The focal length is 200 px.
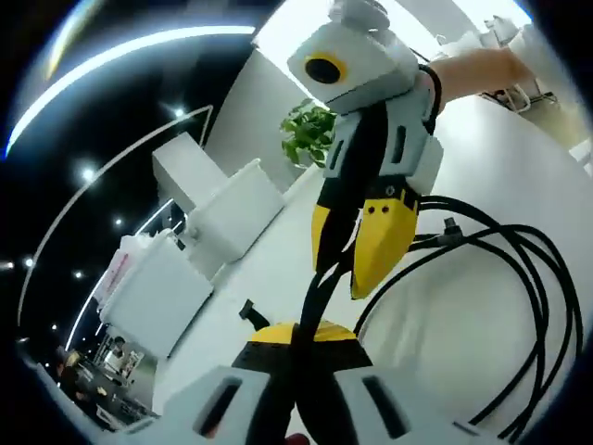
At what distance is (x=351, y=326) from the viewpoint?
14.1 cm

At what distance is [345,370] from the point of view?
5.3cm

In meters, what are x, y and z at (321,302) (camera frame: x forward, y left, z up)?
(0.101, -0.010, -0.042)

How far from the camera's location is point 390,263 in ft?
0.307

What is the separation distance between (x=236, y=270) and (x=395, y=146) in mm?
605

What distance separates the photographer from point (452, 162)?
7.76 inches

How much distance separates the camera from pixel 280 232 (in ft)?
1.824

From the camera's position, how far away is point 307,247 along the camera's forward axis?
333mm

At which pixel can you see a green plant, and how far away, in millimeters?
[306,134], 791 millimeters

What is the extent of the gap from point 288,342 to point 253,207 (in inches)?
27.25

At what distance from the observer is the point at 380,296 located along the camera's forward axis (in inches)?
5.63

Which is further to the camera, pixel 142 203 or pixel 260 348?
pixel 142 203

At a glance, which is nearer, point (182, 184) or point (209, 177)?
point (182, 184)

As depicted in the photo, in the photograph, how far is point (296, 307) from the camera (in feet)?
0.717

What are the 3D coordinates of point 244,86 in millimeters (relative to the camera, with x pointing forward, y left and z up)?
(2481, 961, 2257)

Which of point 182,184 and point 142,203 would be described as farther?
point 142,203

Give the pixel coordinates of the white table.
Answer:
(462, 333)

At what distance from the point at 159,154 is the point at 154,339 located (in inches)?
115.03

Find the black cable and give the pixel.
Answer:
(525, 279)

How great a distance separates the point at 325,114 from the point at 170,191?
304.3 centimetres
